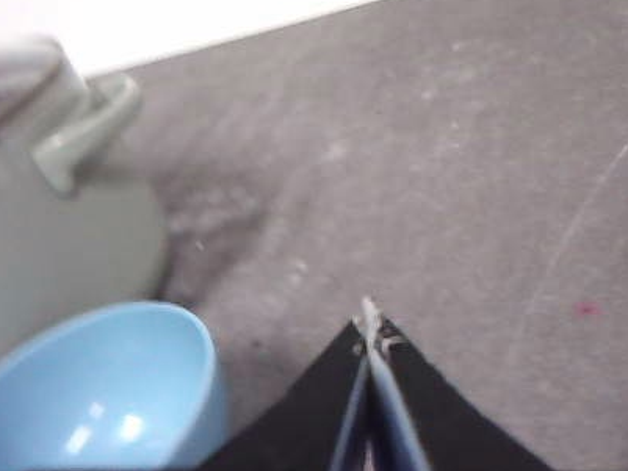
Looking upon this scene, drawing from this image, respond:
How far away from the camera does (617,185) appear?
0.349 metres

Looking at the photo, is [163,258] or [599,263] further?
[163,258]

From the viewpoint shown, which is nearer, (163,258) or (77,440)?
(77,440)

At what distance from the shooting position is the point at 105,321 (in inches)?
12.50

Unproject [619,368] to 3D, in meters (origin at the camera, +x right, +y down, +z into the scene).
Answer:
(0.115, 0.050, 0.263)

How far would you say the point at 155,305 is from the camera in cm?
31.0

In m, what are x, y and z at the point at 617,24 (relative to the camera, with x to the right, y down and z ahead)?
(0.223, -0.156, 0.499)

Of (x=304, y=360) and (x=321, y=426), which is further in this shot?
(x=304, y=360)

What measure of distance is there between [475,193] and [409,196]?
4.1cm

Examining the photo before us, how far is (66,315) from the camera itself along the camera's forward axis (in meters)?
0.337

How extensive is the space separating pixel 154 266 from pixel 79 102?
93 mm

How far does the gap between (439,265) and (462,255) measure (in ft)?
0.042

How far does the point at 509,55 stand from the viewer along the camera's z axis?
0.524 meters

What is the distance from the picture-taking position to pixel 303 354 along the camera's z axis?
0.338 meters

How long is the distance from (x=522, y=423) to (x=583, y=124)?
0.714 feet

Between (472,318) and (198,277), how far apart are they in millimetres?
180

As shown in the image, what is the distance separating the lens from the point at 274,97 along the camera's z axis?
620mm

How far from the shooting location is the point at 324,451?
0.278 feet

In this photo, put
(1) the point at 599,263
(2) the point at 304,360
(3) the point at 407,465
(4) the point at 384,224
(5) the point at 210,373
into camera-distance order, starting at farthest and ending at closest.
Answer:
(4) the point at 384,224 > (2) the point at 304,360 > (1) the point at 599,263 > (5) the point at 210,373 > (3) the point at 407,465

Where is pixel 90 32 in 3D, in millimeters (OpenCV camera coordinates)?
(-270, -247, 871)

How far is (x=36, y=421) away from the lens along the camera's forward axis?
313 mm

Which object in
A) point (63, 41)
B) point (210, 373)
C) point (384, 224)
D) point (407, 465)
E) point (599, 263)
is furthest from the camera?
point (63, 41)

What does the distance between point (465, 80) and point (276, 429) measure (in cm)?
46.3
